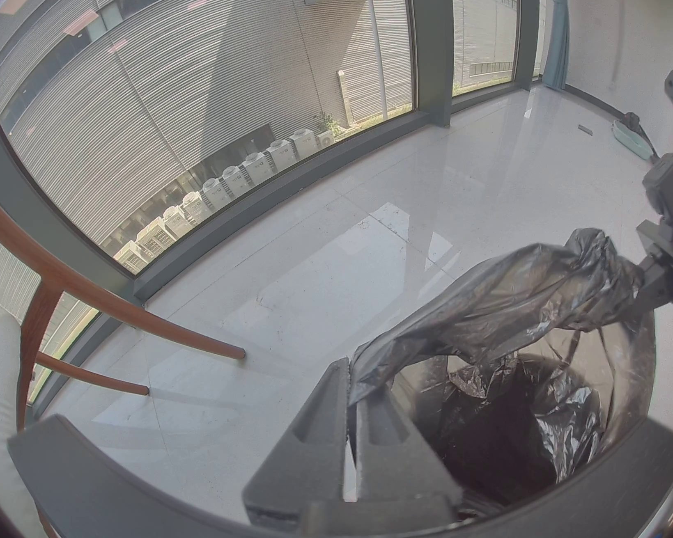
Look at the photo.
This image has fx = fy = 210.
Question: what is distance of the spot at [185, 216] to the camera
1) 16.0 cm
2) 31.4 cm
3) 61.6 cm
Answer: 3

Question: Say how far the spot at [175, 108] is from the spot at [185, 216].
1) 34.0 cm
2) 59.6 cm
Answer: 1

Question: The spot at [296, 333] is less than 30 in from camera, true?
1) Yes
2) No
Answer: 1

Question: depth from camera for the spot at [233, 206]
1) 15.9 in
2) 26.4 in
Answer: 2

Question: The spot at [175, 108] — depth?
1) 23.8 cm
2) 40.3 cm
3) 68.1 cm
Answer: 2

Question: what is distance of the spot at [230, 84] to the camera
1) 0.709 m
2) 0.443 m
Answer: 2

